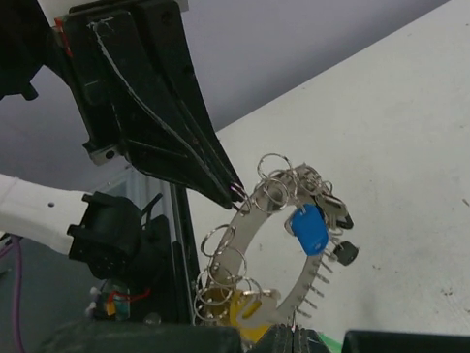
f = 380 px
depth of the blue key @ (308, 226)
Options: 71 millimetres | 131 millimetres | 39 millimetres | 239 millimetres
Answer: 239 millimetres
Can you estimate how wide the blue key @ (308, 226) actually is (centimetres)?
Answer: 1.9 centimetres.
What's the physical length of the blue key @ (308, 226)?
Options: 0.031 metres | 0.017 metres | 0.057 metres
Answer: 0.031 metres
